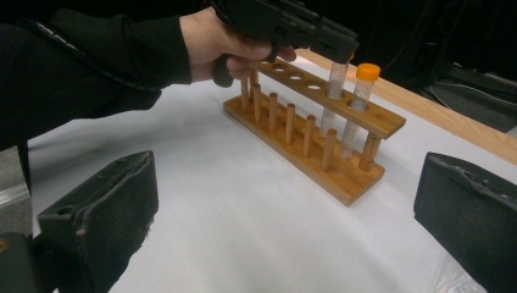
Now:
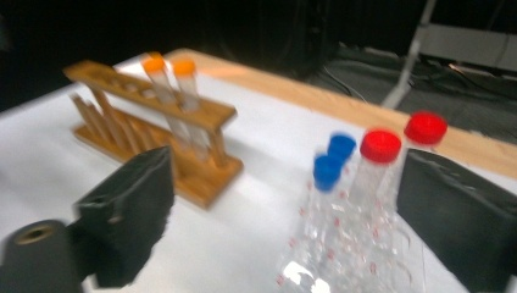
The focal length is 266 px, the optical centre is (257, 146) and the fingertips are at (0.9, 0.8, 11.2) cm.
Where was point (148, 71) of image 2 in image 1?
[331, 67]
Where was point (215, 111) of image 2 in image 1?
[387, 118]
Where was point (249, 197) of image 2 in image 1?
[389, 205]
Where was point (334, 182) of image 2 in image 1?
out of view
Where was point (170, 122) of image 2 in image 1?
[324, 115]
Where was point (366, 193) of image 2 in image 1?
out of view
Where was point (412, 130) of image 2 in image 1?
out of view
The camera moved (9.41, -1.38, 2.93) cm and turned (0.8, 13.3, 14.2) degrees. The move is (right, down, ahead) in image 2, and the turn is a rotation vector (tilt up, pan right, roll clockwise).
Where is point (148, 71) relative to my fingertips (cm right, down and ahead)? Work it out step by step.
Same point in image 1: (331, 67)
Lens distortion: small
Without the rotation = (331, 67) rotated by (-0.8, -13.3, -14.2) degrees = (248, 65)
Shift in x = 248 − 148 = 100 px
Pixels from centre = 248 − 257 = -9 px
Depth = (focal length × move right − pixels from centre × move ahead) / shift = (266 × 9.41 − (-9) × 2.93) / 100 = (2503.06 − (-26.37)) / 100 = 2529.43 / 100 = 25.3 cm
Right of the camera = (x − centre x) × depth / focal length = (148 − 257) × 25.3 / 266 = -10.4 cm
Down from the camera = (y − centre y) × depth / focal length = (71 − 146) × 25.3 / 266 = -7.1 cm
From the fingertips = (right, down, depth) − fingertips = (-10.4, -7.1, 25.3) − (0.9, 0.8, 11.2) = (-11.3, -7.9, 14.1) cm
Between the fingers? no
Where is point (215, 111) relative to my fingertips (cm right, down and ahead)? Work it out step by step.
Same point in image 1: (387, 118)
Lens distortion: small
Without the rotation = (387, 118) rotated by (-0.8, -13.3, -14.2) degrees = (308, 102)
Shift in x = 308 − 215 = 93 px
Pixels from centre = 308 − 257 = 51 px
Depth = (focal length × move right − pixels from centre × move ahead) / shift = (266 × 9.41 − 51 × 2.93) / 93 = (2503.06 − 149.43) / 93 = 2353.63 / 93 = 25.3 cm
Right of the camera = (x − centre x) × depth / focal length = (215 − 257) × 25.3 / 266 = -4.0 cm
Down from the camera = (y − centre y) × depth / focal length = (111 − 146) × 25.3 / 266 = -3.3 cm
From the fingertips = (right, down, depth) − fingertips = (-4.0, -3.3, 25.3) − (0.9, 0.8, 11.2) = (-4.9, -4.1, 14.1) cm
Between the fingers? no
